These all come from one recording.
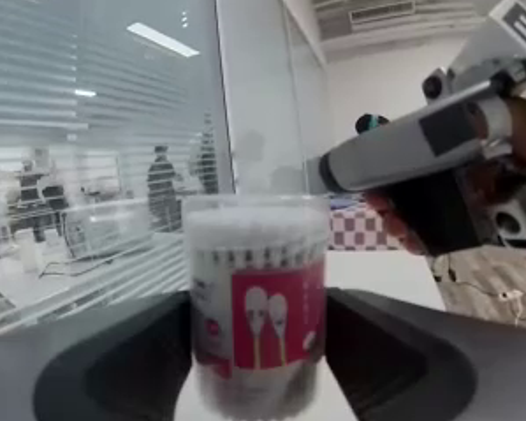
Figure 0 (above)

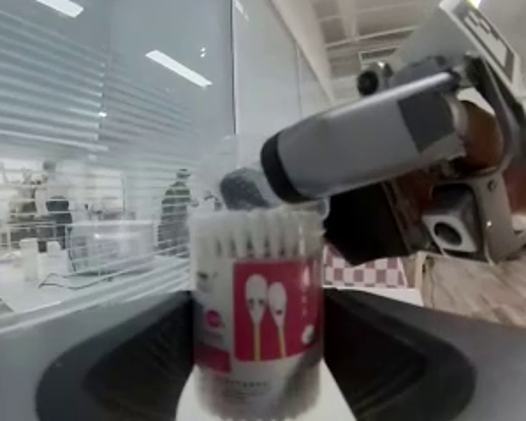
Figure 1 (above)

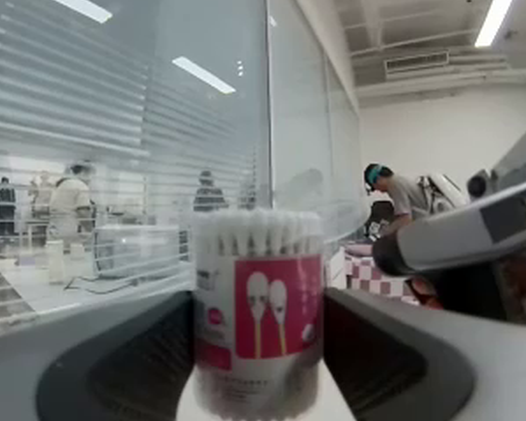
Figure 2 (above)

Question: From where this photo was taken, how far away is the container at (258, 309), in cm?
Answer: 7.9 cm

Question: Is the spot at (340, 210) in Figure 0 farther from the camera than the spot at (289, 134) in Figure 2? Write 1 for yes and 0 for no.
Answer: 1

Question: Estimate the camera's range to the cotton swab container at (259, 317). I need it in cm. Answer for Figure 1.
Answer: 9.4 cm

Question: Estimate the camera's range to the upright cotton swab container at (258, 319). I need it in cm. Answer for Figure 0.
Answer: 7.7 cm

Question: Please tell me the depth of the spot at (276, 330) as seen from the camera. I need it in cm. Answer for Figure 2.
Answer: 8.0 cm

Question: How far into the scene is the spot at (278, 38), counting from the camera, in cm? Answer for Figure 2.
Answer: 99.6 cm

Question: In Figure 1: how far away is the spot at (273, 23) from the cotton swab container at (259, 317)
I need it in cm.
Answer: 169.1 cm

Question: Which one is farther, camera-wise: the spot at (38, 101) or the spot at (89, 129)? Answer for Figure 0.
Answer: The spot at (89, 129)

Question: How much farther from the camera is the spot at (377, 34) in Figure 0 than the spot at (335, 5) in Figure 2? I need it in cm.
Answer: 43.5 cm

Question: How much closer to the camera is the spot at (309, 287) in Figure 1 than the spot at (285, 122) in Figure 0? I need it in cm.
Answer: 136.8 cm

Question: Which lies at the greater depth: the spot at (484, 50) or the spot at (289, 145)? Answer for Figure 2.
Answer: The spot at (484, 50)

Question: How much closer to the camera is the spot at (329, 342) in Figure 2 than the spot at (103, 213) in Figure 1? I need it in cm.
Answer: 37.4 cm

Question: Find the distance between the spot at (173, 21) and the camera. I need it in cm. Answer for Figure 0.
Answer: 58.1 cm

